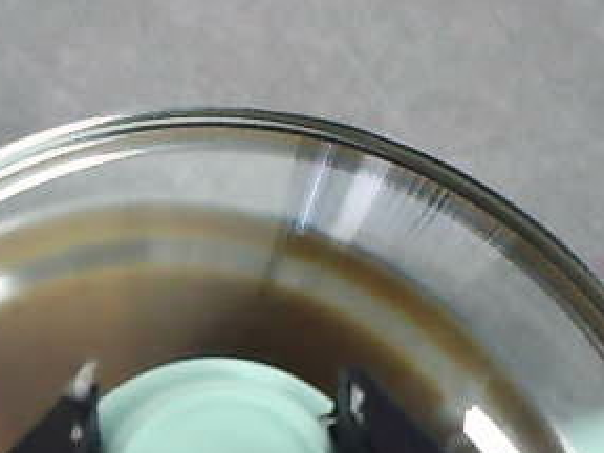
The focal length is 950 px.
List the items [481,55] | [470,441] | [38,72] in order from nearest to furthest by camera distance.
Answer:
[470,441] < [38,72] < [481,55]

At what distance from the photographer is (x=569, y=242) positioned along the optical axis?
364 mm

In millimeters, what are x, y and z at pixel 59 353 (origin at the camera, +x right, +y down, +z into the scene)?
(-40, 21, 157)

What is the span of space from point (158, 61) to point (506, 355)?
0.849ft

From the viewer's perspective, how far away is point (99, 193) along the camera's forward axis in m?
0.164

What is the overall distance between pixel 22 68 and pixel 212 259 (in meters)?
0.238

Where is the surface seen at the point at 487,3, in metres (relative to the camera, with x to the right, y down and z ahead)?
(0.080, -0.097, 0.418)

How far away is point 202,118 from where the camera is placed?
6.63 inches

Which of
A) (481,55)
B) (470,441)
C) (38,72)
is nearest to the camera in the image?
(470,441)

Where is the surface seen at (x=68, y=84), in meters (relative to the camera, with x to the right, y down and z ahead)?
(-0.094, -0.057, 0.373)

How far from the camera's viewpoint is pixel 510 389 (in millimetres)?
156

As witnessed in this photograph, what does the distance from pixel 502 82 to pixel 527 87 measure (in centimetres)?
1.0

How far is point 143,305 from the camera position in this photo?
164mm

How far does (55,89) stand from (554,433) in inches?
10.66

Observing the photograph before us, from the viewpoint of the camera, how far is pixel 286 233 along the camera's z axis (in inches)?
6.68

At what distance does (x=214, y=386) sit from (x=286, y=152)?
0.240ft

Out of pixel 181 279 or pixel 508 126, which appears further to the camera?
pixel 508 126

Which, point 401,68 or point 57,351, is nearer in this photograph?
point 57,351

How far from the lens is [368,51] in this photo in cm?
39.8

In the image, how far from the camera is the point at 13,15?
38.6 centimetres

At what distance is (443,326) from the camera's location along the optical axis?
0.526 feet

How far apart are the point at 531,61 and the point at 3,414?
30.9 cm

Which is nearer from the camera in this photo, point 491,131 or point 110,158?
point 110,158
